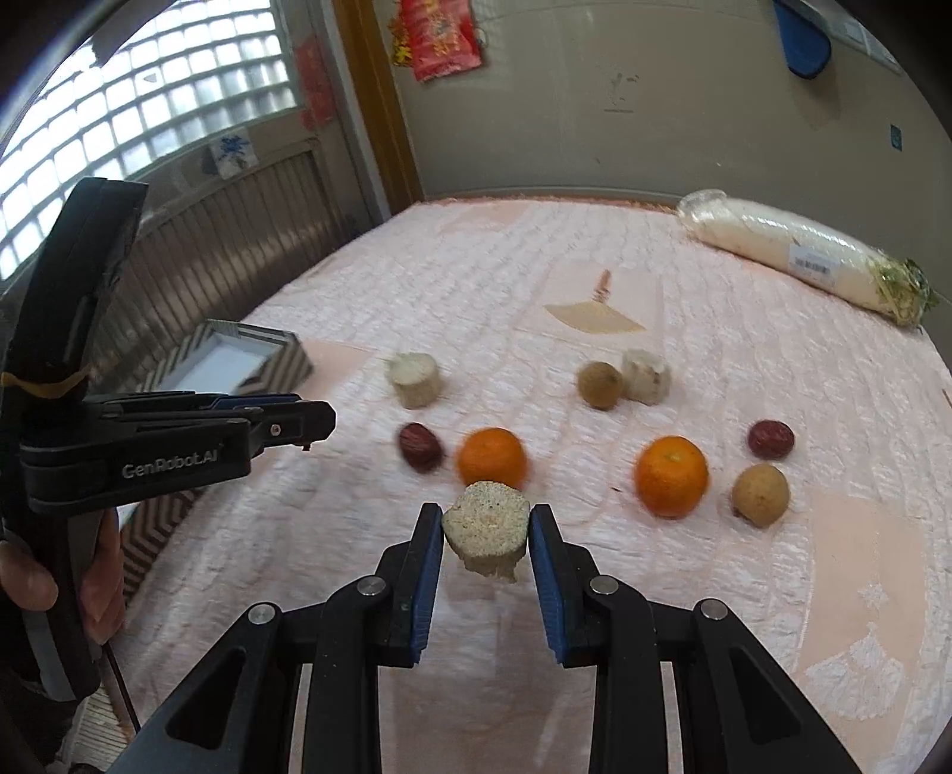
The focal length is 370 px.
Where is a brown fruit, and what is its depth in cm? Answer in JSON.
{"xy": [421, 447], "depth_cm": 17.7}
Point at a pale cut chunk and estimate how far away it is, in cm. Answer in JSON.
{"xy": [487, 525], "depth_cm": 11.3}
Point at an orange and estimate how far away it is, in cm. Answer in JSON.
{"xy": [669, 474], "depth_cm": 13.0}
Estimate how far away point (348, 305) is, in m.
0.340
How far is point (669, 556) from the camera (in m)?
0.129
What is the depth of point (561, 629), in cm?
6.9
